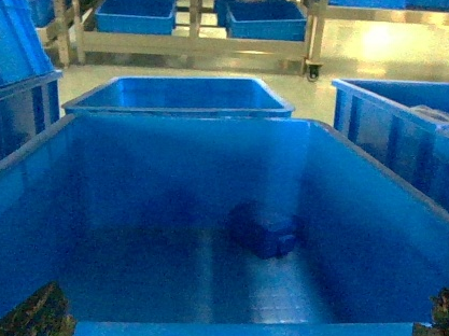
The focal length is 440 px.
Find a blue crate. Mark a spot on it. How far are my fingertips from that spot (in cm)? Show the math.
Where the fingertips would meet: pixel (253, 305), depth ≈ 10.0 cm
Blue crate: pixel (192, 97), depth ≈ 96.0 cm
Forward = object depth - fingertip depth = 96.0 - 10.0 = 86.0 cm
Right of the fingertips ≈ -6.1 cm
Down from the fingertips ≈ -26.4 cm
Distance = sqrt(forward^2 + right^2 + down^2) = sqrt(86.0^2 + (-6.1)^2 + (-26.4)^2) = 90.2 cm
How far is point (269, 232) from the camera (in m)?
0.509
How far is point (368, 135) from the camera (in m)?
0.782
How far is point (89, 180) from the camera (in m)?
0.559
